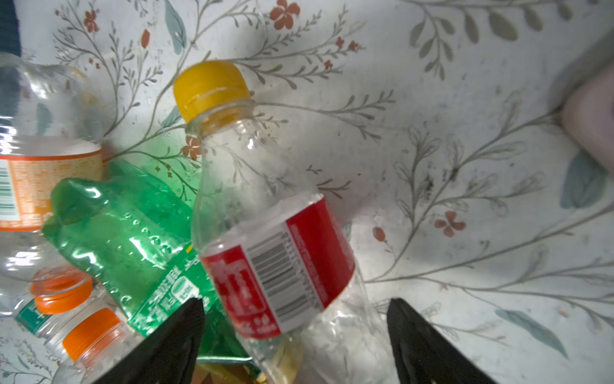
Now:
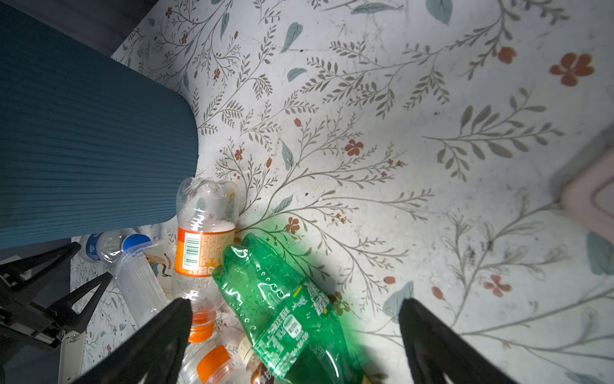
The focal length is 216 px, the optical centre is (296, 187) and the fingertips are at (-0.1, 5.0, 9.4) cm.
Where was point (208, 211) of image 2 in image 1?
[23, 119]
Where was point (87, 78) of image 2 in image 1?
out of view
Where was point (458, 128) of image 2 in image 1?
out of view
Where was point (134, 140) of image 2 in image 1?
out of view
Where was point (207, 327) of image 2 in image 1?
[76, 292]
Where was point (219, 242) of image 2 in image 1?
[58, 174]
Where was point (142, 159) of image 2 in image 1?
out of view
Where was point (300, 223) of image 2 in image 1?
[203, 144]
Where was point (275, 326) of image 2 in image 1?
[160, 294]
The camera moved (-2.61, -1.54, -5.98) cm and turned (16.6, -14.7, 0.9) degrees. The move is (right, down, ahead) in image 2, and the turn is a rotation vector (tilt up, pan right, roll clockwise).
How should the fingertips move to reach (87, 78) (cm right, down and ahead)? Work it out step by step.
Same point in image 1: out of view, so can't triangulate
Depth by eye ≈ 20.4 cm
Right of the camera ≈ -19.8 cm
Down from the camera ≈ -9.7 cm
Offset = (right, down, depth) − fingertips = (-19.8, -9.7, 20.4) − (-0.1, 5.0, 9.4) = (-19.7, -14.7, 11.0) cm
Between the fingers? no
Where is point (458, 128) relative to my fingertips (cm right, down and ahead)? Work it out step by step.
Same point in image 1: out of view, so can't triangulate
Depth by eye ≈ 14.8 cm
Right of the camera ≈ 11.2 cm
Down from the camera ≈ -3.8 cm
Offset = (right, down, depth) − fingertips = (11.2, -3.8, 14.8) − (-0.1, 5.0, 9.4) = (11.3, -8.8, 5.4) cm
Between the fingers? no
